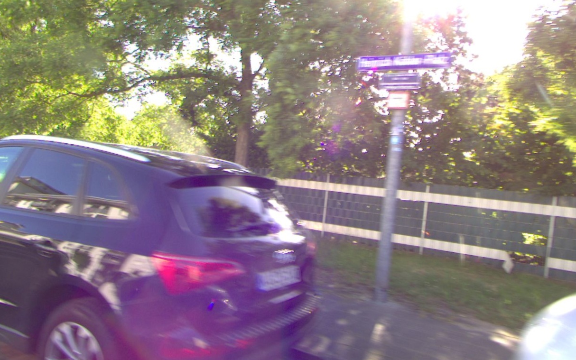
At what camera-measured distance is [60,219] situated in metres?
2.89

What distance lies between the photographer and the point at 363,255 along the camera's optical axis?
881 cm

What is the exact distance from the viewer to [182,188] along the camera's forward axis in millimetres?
2782

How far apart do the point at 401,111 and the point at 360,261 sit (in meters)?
3.32

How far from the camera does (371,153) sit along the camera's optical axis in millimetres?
11744

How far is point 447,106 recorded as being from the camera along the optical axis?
11.9m

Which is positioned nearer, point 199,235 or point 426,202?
point 199,235

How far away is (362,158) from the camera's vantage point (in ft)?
38.3

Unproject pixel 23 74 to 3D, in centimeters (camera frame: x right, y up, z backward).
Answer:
(-570, 219, -1023)

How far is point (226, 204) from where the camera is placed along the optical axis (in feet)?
13.2

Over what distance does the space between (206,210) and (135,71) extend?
341 inches

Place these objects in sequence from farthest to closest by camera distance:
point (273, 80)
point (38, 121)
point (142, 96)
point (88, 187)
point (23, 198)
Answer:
point (142, 96)
point (38, 121)
point (273, 80)
point (23, 198)
point (88, 187)

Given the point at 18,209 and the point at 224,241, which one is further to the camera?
the point at 18,209

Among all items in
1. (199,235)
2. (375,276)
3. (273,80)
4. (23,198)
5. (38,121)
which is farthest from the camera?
(38,121)

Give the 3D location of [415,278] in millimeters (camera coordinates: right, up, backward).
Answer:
(1960, -1453, -7107)

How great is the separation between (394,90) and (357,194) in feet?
19.2

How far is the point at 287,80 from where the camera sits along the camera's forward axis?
6.43 meters

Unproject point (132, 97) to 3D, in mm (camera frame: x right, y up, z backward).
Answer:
(-3702, 1879, -11262)

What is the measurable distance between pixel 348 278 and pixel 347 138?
6.37 ft

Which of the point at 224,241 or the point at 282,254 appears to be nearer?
the point at 224,241

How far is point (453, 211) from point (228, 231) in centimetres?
846

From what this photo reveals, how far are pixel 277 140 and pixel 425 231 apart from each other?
547cm

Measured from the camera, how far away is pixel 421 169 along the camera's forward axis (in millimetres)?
10668
